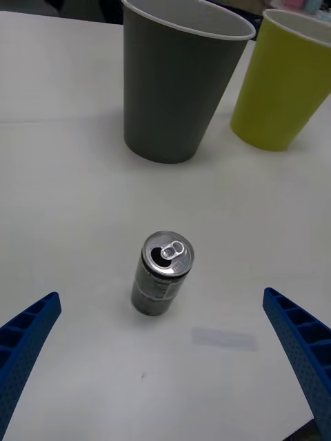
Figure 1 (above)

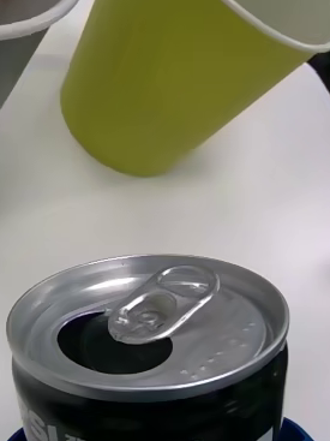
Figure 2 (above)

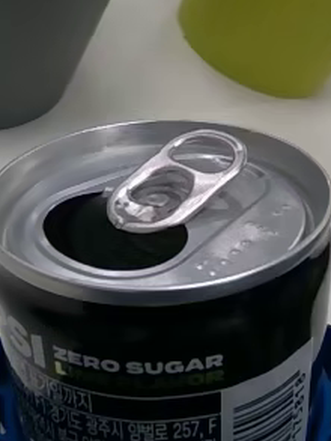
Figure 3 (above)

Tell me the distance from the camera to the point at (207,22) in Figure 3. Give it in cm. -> 48.7
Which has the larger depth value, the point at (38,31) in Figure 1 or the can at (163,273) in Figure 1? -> point at (38,31) in Figure 1
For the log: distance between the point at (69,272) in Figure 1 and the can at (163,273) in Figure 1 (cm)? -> 15.1
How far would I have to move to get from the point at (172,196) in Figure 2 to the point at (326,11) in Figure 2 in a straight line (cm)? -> 23.7
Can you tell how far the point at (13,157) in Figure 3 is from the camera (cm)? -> 36.7
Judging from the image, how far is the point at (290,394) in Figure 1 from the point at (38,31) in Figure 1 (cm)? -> 105.1
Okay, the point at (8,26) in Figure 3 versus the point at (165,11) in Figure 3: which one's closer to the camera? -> point at (8,26) in Figure 3
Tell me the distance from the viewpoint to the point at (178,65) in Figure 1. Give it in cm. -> 37.8
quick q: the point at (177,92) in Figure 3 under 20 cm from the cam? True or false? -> False.
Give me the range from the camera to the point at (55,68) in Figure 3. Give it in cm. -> 35.6
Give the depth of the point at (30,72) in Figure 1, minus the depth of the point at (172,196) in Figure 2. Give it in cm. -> 9.2
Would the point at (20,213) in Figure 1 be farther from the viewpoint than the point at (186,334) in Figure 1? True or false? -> True.
